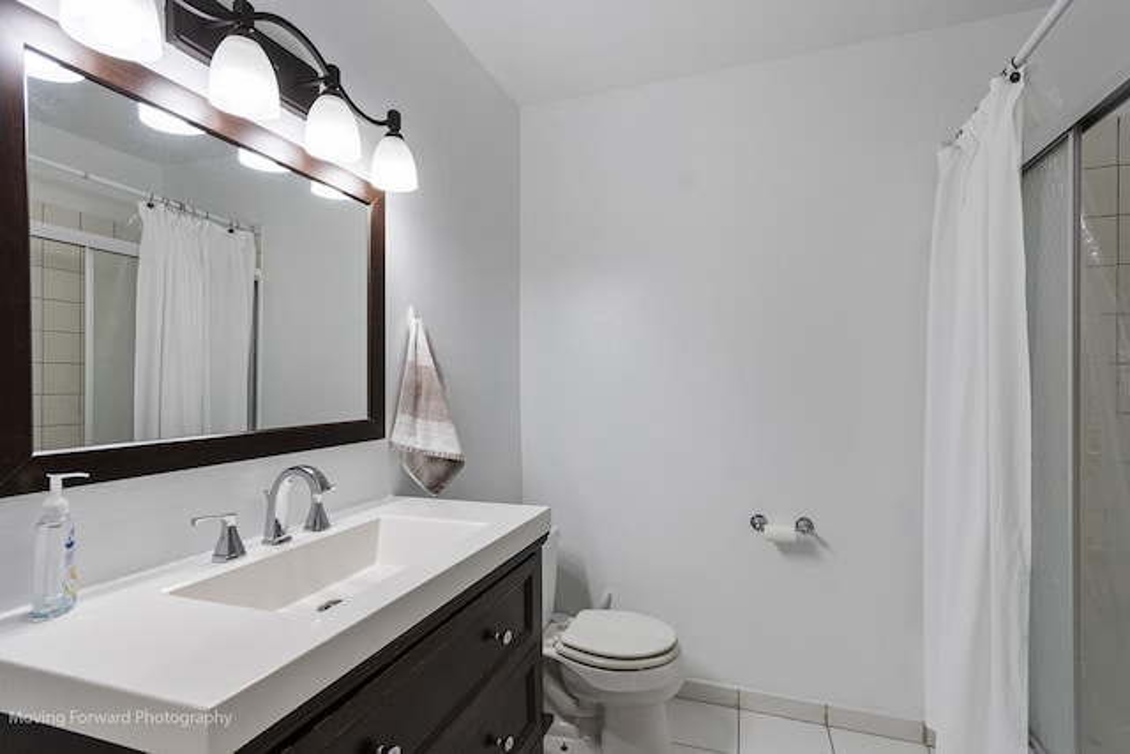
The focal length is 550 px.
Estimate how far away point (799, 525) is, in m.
2.04
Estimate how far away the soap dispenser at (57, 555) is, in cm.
75.7
